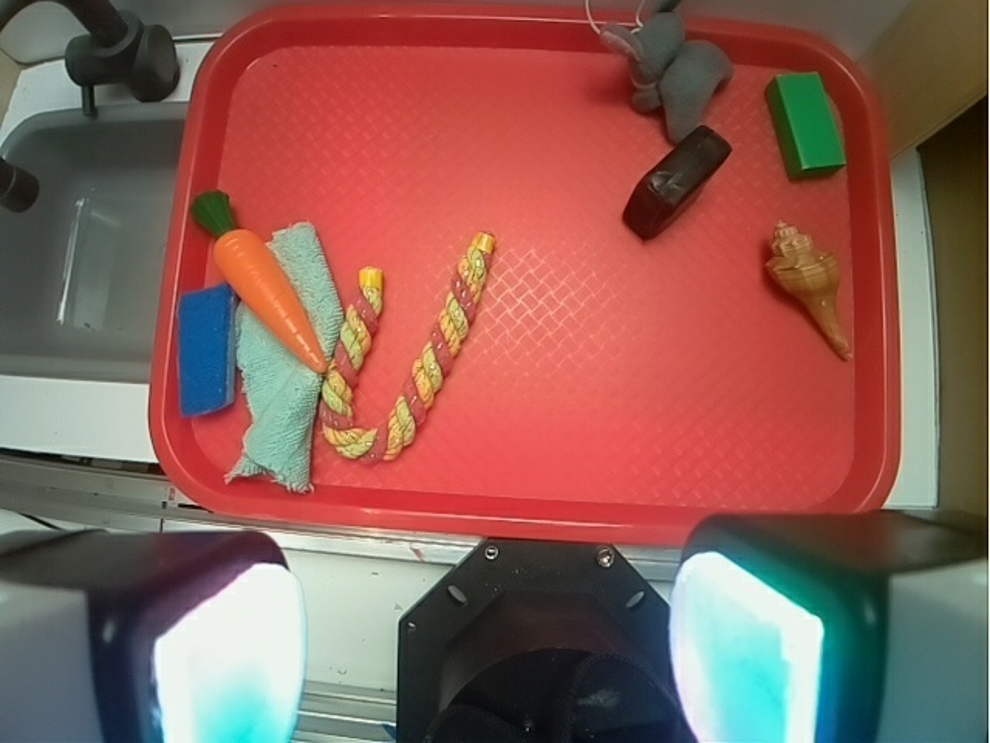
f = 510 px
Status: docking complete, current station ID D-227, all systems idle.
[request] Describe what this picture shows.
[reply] A red tray beside a small grey sink holds a toy carrot, a cloth, a blue sponge, a twisted rope, a grey plush toy, a dark block, a green block and a spiral shell.
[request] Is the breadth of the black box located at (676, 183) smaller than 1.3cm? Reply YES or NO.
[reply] NO
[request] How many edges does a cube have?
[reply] Twelve
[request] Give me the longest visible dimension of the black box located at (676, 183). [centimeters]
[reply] 6.2
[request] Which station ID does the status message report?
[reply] D-227
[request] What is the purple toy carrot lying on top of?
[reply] The carrot is orange; it's on a cloth.
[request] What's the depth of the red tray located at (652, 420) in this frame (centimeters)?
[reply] 27.2
